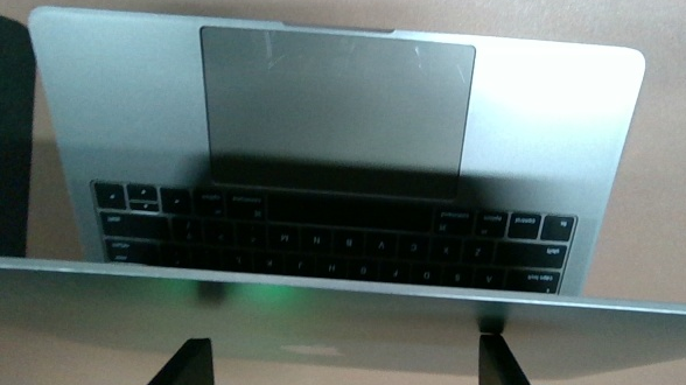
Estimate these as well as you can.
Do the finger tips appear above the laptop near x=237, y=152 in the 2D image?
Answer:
no
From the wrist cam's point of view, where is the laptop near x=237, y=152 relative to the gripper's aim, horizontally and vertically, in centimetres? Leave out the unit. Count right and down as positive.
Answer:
[-6.5, -6.7]
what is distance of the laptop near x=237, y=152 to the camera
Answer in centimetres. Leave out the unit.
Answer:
24.3
